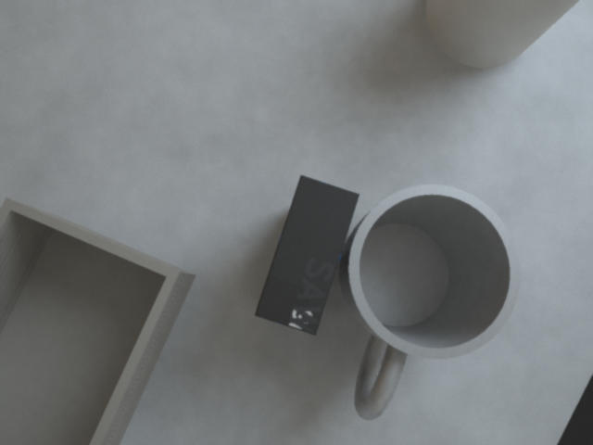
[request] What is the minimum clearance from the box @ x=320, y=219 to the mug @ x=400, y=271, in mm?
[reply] 5 millimeters
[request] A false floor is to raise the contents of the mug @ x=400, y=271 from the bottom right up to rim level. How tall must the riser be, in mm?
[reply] 66 millimeters
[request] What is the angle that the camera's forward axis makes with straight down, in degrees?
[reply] 8°
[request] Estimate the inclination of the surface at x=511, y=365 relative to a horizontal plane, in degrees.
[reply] 0°
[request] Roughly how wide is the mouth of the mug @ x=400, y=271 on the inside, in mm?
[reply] 69 millimeters
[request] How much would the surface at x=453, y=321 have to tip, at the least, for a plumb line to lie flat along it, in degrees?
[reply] 5°
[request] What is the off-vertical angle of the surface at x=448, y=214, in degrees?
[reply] 3°
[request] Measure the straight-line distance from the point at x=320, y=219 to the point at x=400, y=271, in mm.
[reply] 96 millimeters
